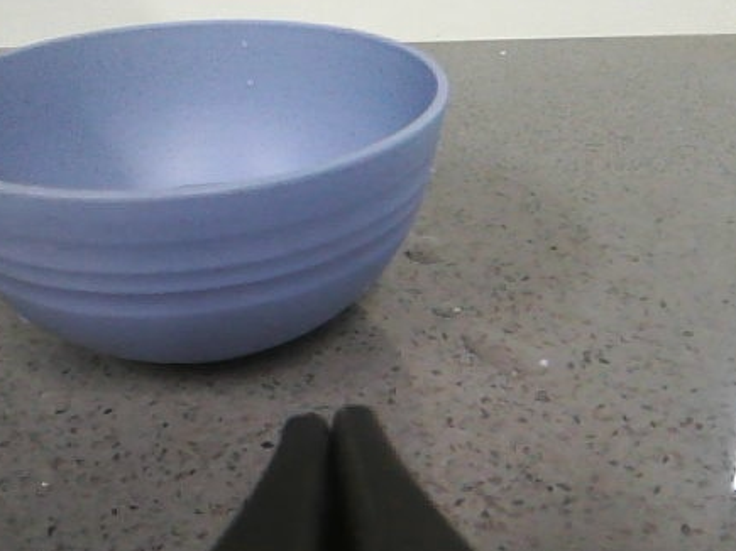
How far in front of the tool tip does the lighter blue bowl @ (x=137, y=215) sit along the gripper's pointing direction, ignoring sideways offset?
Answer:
Approximately 6.6cm
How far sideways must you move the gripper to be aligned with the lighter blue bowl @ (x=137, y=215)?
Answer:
4.1cm left
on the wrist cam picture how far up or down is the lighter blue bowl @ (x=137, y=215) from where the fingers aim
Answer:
1.7cm up
